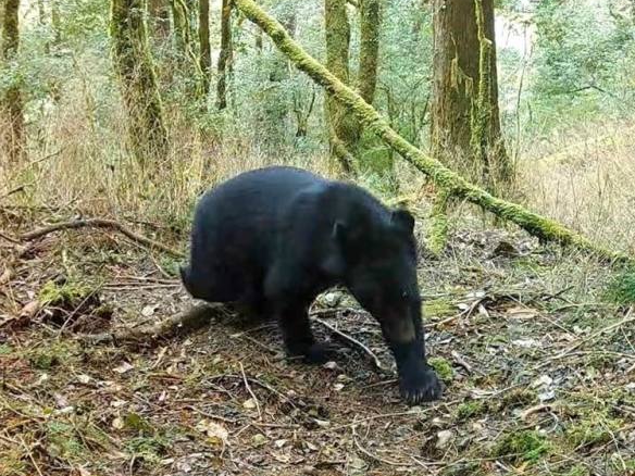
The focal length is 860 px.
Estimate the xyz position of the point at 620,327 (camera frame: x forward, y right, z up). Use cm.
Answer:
(513, 182, -54)

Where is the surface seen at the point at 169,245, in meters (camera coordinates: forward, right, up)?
(7.04, -1.21, -0.06)

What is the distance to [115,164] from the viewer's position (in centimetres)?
793

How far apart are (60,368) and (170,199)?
10.5ft

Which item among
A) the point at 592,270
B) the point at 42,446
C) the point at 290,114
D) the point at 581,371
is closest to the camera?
the point at 42,446

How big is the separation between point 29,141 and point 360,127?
22.2 feet

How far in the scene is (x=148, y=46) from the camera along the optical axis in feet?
28.8

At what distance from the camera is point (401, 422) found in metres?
4.44

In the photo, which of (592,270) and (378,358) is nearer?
(378,358)

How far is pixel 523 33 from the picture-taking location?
2028cm

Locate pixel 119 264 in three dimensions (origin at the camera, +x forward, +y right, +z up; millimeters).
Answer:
(6438, -1480, -199)

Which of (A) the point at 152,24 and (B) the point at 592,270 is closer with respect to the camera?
(B) the point at 592,270

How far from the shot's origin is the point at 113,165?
784cm

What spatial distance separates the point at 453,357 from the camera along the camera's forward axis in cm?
517

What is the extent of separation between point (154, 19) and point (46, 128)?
17.3ft

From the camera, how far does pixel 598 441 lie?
150 inches

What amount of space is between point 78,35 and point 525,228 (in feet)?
32.7

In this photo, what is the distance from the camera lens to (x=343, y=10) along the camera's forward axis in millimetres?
14838

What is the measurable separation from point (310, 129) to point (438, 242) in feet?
34.7

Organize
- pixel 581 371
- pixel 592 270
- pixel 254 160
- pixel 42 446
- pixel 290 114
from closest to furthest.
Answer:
pixel 42 446
pixel 581 371
pixel 592 270
pixel 254 160
pixel 290 114

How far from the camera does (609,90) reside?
19700 millimetres

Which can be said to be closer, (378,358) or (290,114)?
(378,358)

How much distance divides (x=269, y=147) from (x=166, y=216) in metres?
4.65
